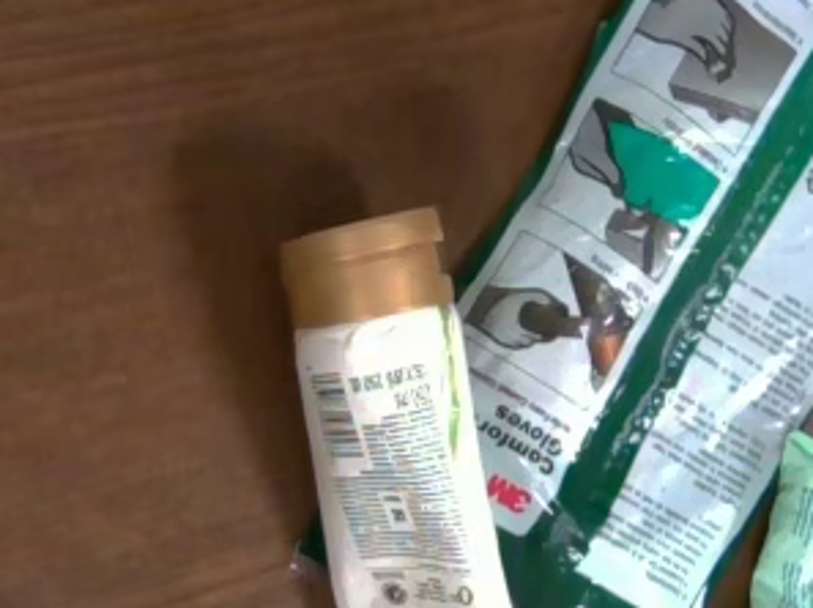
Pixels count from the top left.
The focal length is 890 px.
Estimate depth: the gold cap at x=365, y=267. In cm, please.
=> 24.0 centimeters or so.
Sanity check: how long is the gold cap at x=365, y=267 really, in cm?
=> Roughly 4.3 centimeters.
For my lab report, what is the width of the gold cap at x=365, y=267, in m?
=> 0.025 meters wide.
